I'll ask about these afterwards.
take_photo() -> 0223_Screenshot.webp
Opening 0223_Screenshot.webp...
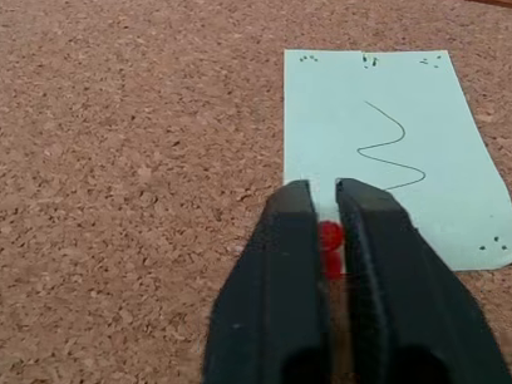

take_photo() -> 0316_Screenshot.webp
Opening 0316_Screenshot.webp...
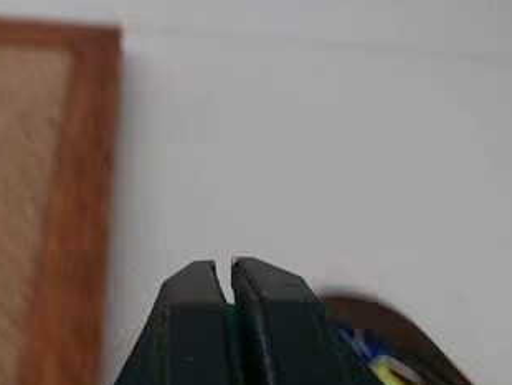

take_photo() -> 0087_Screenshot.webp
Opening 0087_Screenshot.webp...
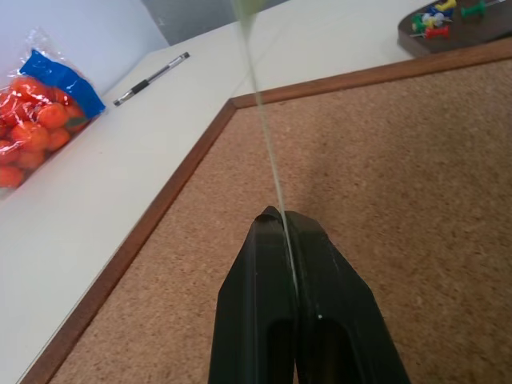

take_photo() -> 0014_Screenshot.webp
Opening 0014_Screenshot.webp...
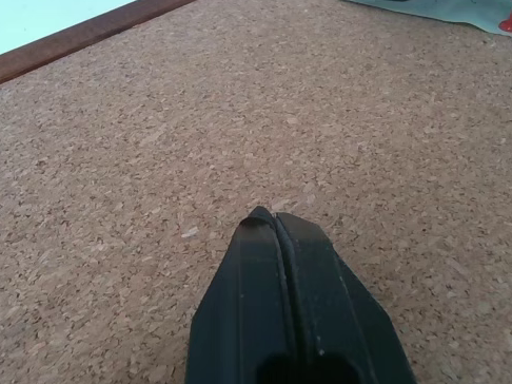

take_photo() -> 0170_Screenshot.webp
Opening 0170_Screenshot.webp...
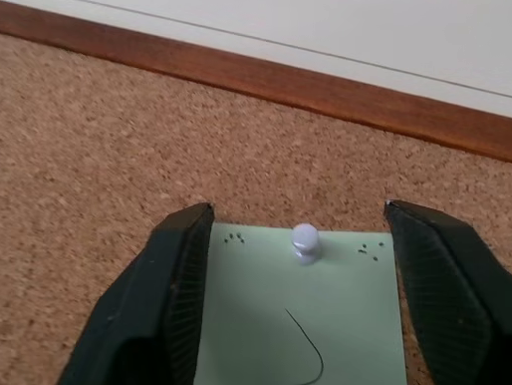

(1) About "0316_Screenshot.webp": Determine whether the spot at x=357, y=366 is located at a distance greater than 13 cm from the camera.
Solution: no
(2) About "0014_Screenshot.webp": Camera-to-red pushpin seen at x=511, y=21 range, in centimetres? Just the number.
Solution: 17.3
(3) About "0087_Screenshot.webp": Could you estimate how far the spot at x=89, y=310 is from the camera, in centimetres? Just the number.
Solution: 16.9
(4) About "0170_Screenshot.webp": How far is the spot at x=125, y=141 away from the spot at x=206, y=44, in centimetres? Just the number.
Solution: 6.7
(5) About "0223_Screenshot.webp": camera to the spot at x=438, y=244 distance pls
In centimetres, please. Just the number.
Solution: 10.8
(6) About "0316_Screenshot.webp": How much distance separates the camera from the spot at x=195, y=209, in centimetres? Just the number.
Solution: 20.9
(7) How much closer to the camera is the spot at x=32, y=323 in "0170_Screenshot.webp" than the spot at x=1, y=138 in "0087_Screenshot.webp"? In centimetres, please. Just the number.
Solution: 32.8
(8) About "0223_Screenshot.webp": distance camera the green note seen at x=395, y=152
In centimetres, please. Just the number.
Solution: 12.5
